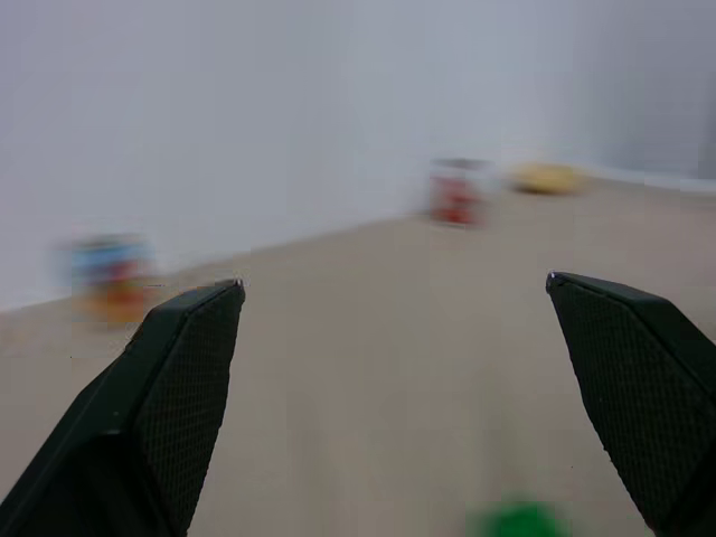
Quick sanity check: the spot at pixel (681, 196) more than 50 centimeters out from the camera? Yes
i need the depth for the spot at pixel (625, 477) Somewhere near 7.5 centimeters.
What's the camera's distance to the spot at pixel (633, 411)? 7.2 centimeters, roughly.
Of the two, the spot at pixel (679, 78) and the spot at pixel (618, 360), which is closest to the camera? Should be the spot at pixel (618, 360).
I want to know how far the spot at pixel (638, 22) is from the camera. Depth: 84.9 centimeters.
